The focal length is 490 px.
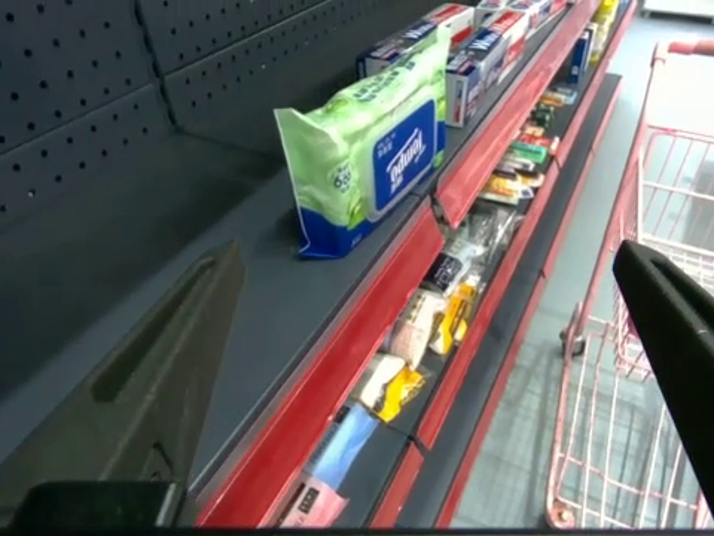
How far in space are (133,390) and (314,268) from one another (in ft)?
0.934

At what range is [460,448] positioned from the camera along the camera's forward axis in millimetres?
1096

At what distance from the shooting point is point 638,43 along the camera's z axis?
306.7 centimetres

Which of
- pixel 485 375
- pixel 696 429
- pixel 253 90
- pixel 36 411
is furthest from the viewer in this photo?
pixel 485 375

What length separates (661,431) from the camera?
121.3 centimetres

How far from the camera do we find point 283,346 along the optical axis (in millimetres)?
315

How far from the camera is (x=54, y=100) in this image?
1.536ft

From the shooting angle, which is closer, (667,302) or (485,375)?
(667,302)

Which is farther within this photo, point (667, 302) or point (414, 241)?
point (414, 241)

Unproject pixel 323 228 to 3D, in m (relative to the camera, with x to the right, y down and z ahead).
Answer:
(-0.023, -0.028, 0.359)

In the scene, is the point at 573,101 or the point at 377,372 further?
the point at 573,101

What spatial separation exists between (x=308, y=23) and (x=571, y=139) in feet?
2.934

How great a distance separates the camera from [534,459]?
46.98 inches

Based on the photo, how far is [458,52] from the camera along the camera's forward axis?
52.5 centimetres

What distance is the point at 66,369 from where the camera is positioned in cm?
33.0

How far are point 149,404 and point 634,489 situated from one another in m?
1.218

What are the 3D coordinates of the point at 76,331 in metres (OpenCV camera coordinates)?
(-0.194, 0.044, 0.356)

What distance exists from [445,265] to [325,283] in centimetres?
50.1

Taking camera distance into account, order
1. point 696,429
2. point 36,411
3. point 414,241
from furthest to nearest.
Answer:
point 414,241, point 36,411, point 696,429

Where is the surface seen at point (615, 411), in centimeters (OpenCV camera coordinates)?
(69.4, 38.6, 125.6)

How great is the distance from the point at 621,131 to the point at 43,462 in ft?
8.802

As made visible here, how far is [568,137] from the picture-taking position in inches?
51.30

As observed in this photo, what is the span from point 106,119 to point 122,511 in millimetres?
530
